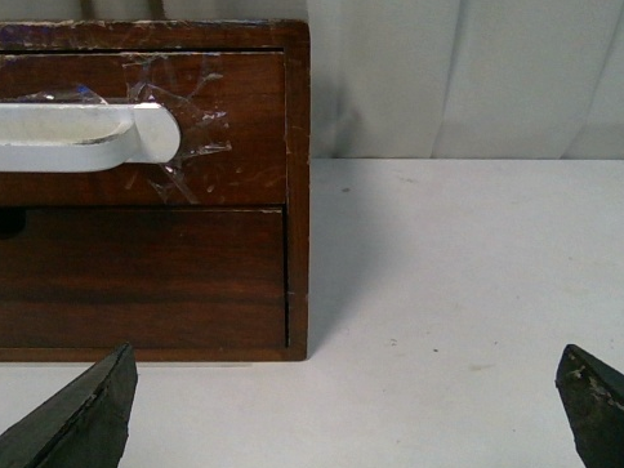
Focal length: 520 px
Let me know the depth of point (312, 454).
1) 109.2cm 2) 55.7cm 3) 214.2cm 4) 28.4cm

4)

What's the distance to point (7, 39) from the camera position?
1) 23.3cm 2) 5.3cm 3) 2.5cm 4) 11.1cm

1)

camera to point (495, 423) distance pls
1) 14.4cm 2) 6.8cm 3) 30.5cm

3)

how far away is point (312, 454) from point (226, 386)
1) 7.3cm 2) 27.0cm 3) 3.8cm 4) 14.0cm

1)

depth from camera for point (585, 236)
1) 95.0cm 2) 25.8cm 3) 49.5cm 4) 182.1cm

3)

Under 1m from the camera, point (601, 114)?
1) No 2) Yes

2)

